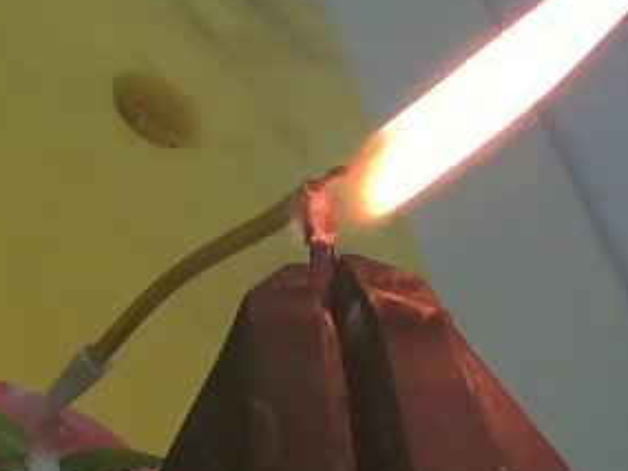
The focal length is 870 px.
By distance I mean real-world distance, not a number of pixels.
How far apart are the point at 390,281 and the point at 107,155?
0.782ft

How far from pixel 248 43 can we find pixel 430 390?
379mm

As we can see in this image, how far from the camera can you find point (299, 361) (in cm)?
7.4

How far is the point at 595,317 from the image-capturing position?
0.588 meters

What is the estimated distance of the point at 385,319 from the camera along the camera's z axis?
0.080m

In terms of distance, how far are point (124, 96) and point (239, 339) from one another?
27.5 cm

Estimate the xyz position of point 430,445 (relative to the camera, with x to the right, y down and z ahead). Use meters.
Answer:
(0.009, 0.016, 0.067)

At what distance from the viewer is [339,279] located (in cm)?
9.2

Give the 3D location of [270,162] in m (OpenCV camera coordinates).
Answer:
(-0.019, -0.032, 0.385)

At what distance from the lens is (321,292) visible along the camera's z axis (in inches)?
3.63

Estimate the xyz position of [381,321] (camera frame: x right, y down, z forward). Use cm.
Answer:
(0.6, 0.8, 7.9)

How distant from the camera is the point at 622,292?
2.153 feet

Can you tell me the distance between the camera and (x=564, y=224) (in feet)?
2.128

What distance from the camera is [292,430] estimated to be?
0.067m

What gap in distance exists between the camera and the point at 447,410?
71mm

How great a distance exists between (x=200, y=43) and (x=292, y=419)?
0.350m
